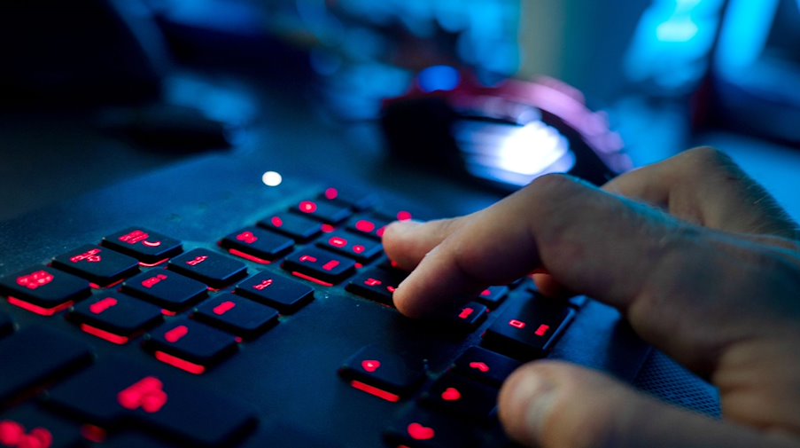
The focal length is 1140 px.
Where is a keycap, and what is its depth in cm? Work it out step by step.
Location: (115, 317)
Edge pixels: (66, 316), (163, 318)
Span in pixels = sqrt((163 - 66)**2 + (318 - 316)**2) = 97 px
Real span ~ 1.8 cm
Depth = focal length * real span / span in pixels = 1140 * 1.8 / 97 = 21.2 cm
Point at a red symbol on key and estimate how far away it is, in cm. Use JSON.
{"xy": [143, 396], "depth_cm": 19.7}
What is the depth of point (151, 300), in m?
0.227
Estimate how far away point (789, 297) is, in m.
0.207
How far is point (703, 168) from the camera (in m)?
0.268
